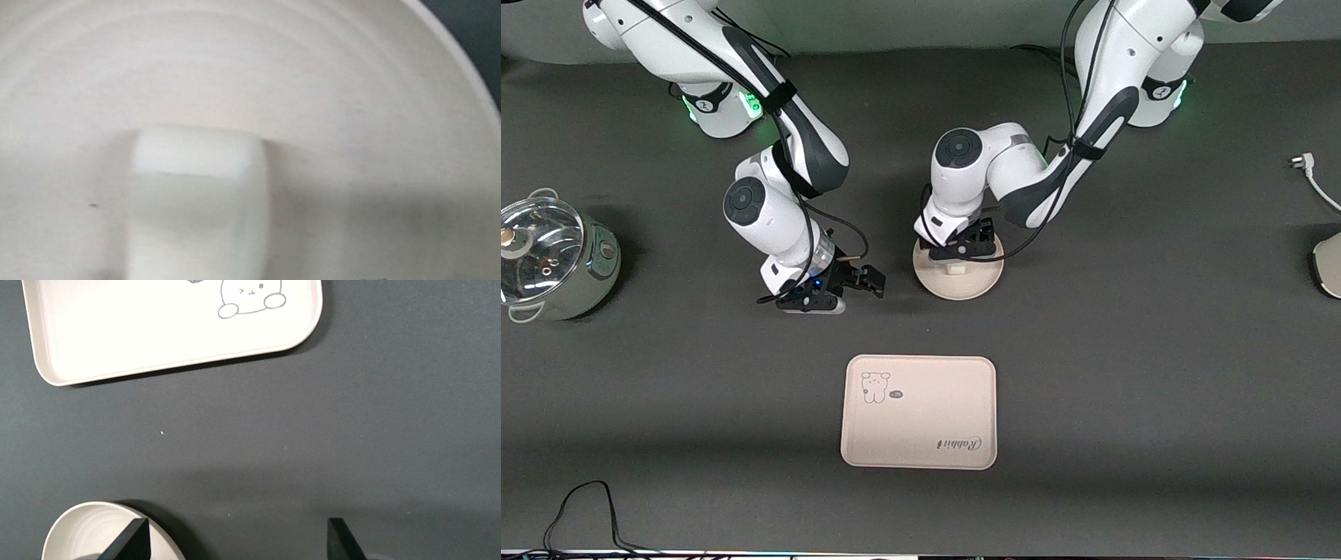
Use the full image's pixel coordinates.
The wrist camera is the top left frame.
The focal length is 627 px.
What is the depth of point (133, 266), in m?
0.199
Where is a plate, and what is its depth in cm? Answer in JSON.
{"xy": [5, 99], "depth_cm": 19.3}
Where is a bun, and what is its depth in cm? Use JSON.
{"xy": [195, 238], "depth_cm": 19.8}
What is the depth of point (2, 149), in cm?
19.6
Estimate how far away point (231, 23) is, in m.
0.191
